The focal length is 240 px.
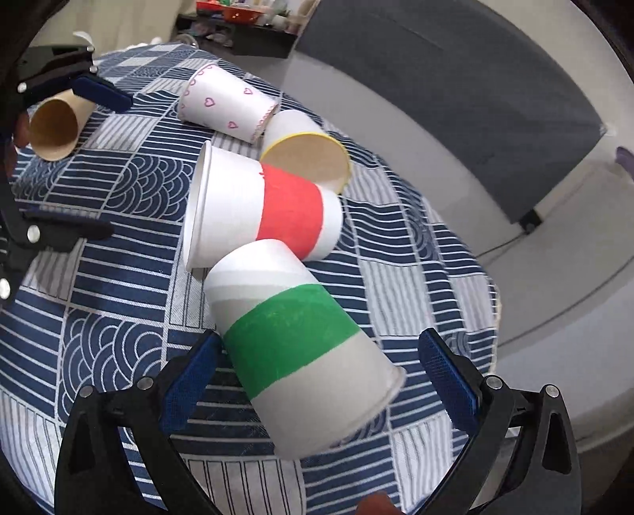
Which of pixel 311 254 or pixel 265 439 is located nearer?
pixel 265 439

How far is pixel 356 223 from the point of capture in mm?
229

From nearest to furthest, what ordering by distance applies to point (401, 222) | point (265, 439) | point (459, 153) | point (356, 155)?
1. point (265, 439)
2. point (401, 222)
3. point (356, 155)
4. point (459, 153)

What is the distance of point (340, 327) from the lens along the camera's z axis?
95 millimetres

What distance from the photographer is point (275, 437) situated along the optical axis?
7.7cm

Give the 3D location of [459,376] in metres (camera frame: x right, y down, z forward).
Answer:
(0.053, 0.041, 0.071)

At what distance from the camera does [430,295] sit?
0.717 feet

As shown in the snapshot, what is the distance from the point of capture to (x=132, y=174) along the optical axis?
0.15 meters

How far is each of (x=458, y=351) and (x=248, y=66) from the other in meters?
1.35

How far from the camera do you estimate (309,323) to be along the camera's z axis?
0.09 m

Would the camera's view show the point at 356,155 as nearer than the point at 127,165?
No

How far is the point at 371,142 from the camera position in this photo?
83.9cm

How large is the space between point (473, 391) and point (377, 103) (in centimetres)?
93.6

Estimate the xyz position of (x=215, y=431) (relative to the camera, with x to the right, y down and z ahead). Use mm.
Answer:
(-53, 89, 99)

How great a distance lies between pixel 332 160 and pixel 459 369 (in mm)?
162

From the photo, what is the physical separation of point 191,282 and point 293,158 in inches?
4.44

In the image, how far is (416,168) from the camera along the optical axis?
79.4 centimetres
